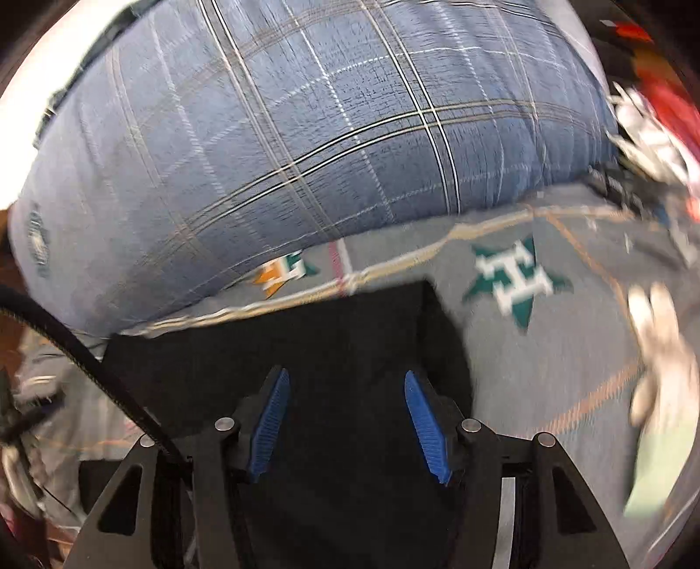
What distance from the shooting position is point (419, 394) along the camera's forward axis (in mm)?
100

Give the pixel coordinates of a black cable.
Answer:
(79, 351)

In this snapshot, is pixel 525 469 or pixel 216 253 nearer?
pixel 525 469

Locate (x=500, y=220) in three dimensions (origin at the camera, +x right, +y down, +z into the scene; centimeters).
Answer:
(17.7, -9.2, 26.4)

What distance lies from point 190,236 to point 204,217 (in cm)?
3.5

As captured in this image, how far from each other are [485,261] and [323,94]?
22.9 centimetres

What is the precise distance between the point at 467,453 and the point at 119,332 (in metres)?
0.596

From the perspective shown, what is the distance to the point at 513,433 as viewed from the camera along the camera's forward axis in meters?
0.137

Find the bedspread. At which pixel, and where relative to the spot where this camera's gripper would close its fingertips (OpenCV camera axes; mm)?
[568,371], offset (160, 15, 12)

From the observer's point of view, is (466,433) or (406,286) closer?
(466,433)

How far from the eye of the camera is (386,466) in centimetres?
14.7

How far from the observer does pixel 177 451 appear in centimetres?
6.2

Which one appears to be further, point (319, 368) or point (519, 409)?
point (319, 368)

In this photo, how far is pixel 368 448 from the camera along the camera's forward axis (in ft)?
0.519

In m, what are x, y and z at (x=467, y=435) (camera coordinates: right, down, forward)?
(0.037, 0.042, 0.070)

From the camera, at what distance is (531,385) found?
0.149 m

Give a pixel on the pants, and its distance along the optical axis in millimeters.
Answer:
(350, 342), 207 millimeters

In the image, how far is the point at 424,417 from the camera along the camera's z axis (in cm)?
9.1

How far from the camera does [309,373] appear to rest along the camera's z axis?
205 mm

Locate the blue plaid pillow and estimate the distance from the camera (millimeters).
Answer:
[307, 130], 232 millimeters

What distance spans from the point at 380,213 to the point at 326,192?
0.067m
